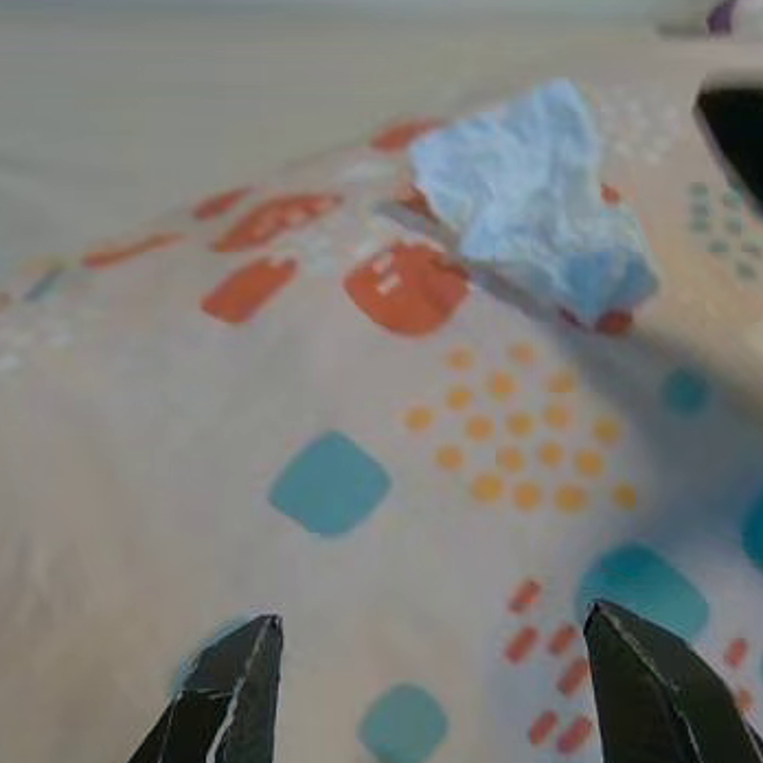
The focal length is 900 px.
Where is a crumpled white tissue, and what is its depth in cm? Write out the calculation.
Location: (536, 189)
Edges: (458, 251), (599, 191)
Span in the image = √((599 - 458)² + (251 - 191)²) = 153 px
True span ≈ 4.1 cm
Distance from the camera = focal length · true span / span in the image = 900 · 4.1 / 153 = 24.1 cm
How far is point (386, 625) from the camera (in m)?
0.174
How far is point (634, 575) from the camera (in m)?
0.187
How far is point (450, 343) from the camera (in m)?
0.224
